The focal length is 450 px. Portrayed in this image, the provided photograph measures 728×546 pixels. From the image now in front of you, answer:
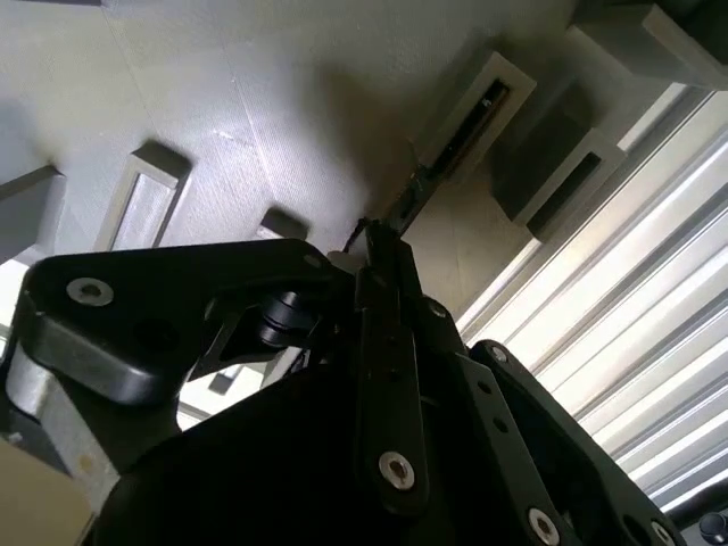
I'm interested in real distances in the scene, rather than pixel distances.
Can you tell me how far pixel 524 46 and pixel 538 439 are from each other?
0.113m

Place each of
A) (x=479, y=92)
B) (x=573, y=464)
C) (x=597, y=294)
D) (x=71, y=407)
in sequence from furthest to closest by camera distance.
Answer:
(x=597, y=294) → (x=479, y=92) → (x=573, y=464) → (x=71, y=407)

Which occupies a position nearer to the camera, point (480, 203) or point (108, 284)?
point (108, 284)

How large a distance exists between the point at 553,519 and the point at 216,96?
143 mm

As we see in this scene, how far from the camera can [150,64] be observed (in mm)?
140

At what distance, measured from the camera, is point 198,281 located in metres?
0.086

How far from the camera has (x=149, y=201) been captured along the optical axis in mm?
155

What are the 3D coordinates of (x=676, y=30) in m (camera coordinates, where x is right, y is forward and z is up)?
(0.071, 0.101, 0.055)

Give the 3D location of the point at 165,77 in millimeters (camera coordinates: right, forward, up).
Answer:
(-63, 142, 62)

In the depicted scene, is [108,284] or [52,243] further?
[52,243]

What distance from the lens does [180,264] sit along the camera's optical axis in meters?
0.087

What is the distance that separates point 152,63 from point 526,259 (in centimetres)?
15.1

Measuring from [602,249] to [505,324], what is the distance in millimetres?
50

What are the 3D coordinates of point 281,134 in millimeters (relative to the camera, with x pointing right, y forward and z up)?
(-27, 150, 46)

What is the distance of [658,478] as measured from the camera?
24.9 centimetres

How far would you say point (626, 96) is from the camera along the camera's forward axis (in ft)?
0.469

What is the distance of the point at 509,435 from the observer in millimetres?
79

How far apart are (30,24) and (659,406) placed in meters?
0.299

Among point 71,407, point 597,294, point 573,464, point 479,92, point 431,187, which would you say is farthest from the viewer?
point 597,294

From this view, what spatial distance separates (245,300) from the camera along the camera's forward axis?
0.094 m

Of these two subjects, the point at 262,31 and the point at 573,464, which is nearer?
the point at 573,464

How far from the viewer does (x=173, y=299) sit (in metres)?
0.079

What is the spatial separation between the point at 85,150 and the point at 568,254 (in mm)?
183
